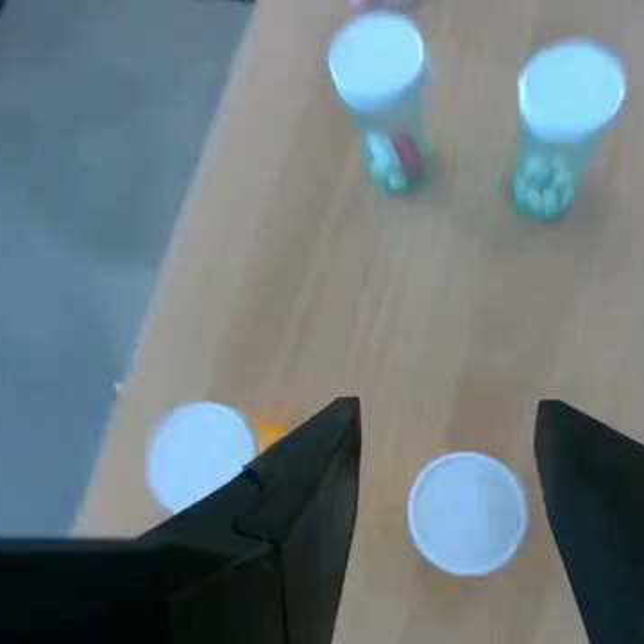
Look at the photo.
To correct an aim that landed on the white-capped bottle near [467, 512] when the green-pill bottle near [571, 99] was the target, which way in the image should it move, right or left?
right
Knock the white-capped bottle near [467, 512] into the green-pill bottle near [571, 99]: which way does the green-pill bottle near [571, 99] go on camera, right or left?
right
Which of the white-capped bottle near [467, 512] or the red-pill bottle near [374, 81] has the larger y coordinate if y increases upward in the image?
the red-pill bottle
